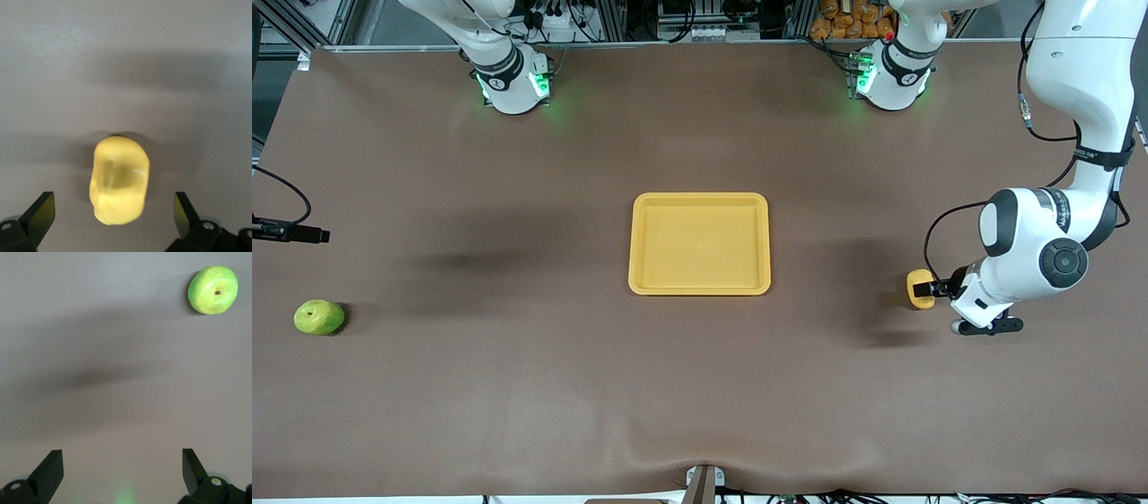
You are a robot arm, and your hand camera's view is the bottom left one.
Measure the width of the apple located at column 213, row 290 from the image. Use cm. It measures about 8.3cm.
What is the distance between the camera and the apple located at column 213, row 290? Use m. Maybe 0.336m.
